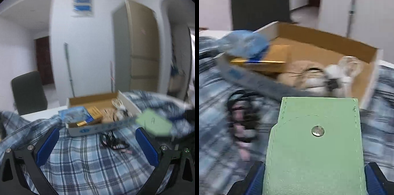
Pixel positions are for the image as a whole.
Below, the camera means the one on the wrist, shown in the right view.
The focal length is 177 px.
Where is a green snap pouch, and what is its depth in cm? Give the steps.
Location: (314, 153)
Edge pixels: (266, 152), (362, 154)
Size in the image = sqrt((362 - 266)^2 + (154 - 152)^2) = 96 px
Real size ≈ 7.0 cm
Distance from the camera = focal length * real size / size in the image = 177 * 7.0 / 96 = 12.9 cm
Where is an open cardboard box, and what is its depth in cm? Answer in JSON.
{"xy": [329, 40], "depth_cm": 33.8}
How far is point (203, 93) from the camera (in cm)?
23.8
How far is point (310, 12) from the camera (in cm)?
321.4
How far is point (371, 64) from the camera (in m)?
0.329
